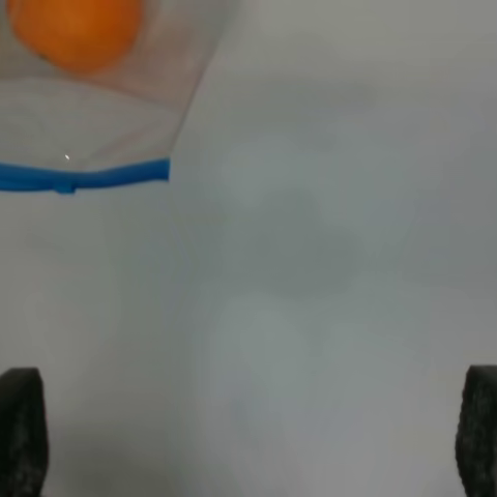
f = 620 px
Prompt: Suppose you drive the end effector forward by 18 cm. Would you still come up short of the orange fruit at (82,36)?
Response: Yes

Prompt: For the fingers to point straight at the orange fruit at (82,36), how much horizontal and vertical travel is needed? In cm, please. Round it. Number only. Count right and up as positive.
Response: -8, 5

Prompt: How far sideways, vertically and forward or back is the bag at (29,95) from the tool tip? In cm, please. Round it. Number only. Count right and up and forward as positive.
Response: -13, 1, 31

